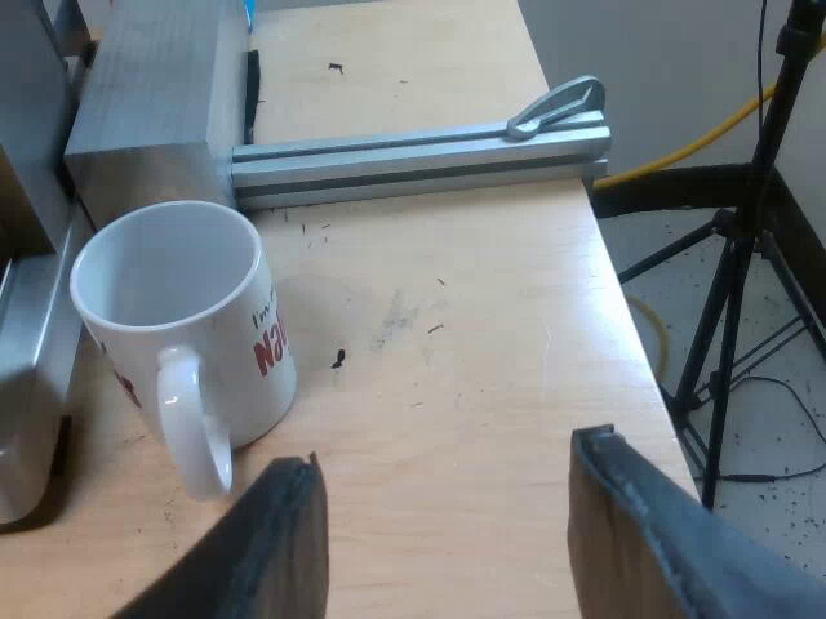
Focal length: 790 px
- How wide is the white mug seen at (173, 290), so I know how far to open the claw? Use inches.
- Around 3.1 inches across.
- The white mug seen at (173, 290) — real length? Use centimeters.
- My estimate is 12.1 centimeters.
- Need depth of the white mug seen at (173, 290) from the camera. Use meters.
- It's about 0.401 meters away.
